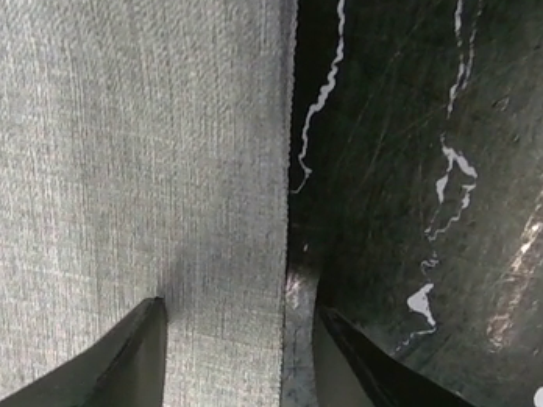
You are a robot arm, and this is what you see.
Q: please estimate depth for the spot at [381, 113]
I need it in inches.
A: 5.1 in
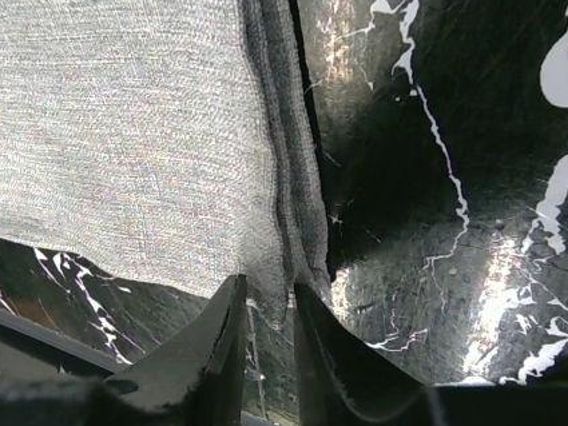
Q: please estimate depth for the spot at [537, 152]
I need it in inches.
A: 4.0 in
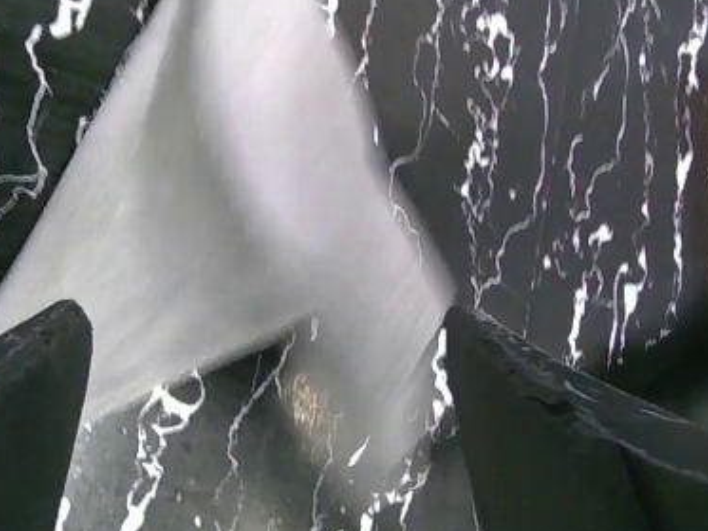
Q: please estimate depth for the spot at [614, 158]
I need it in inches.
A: 19.9 in
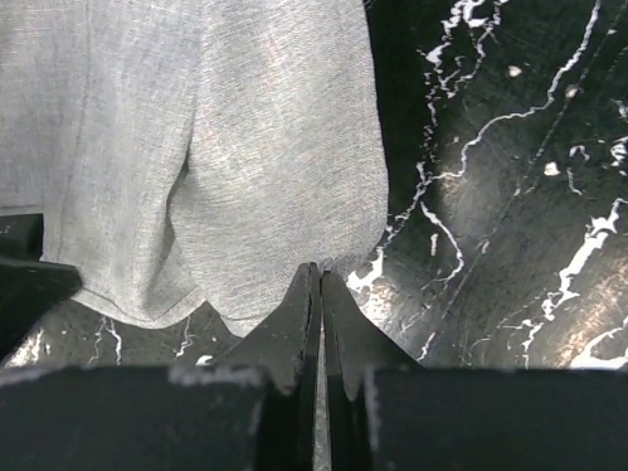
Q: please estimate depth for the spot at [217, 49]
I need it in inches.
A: 8.3 in
